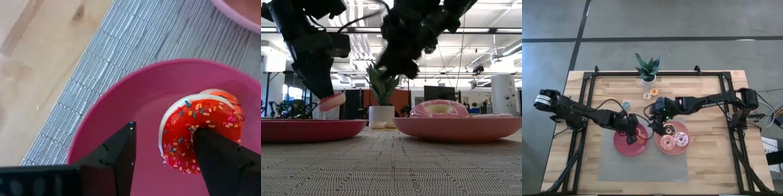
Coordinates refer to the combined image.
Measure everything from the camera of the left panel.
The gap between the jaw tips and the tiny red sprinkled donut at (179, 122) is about 16 millimeters.
